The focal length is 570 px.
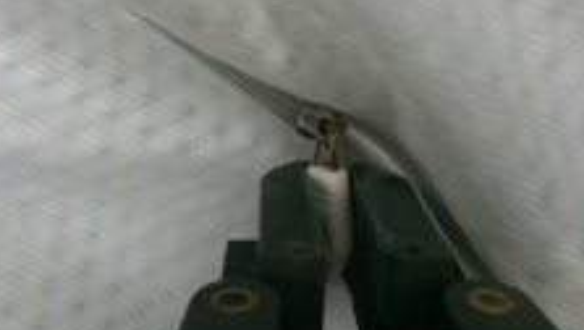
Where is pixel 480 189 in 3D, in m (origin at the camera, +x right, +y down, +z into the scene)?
(0.040, 0.005, 0.122)

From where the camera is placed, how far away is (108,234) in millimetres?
116

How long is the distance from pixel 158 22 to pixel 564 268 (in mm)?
101

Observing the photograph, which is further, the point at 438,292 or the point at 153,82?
the point at 153,82

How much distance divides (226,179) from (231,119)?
13 mm

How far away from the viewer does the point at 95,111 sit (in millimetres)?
113

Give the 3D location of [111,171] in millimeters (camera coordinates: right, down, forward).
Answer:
(-37, 1, 114)

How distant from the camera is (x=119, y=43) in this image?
0.377 ft

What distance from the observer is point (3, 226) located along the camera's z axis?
113 millimetres

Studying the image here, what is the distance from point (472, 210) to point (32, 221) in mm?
92

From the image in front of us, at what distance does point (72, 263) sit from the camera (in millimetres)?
115

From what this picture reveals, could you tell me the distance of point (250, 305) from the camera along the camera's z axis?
0.065 meters

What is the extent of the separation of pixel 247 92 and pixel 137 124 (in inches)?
0.92

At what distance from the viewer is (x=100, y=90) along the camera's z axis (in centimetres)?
11.3

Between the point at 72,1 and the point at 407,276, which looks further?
the point at 72,1

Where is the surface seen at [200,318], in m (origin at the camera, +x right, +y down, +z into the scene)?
(-0.010, 0.017, 0.062)

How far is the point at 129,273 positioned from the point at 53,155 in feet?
0.093

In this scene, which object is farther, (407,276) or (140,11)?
(140,11)

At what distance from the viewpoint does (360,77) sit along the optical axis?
11.5cm

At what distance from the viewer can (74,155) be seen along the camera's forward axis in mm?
113

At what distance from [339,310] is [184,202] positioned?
3.8 centimetres
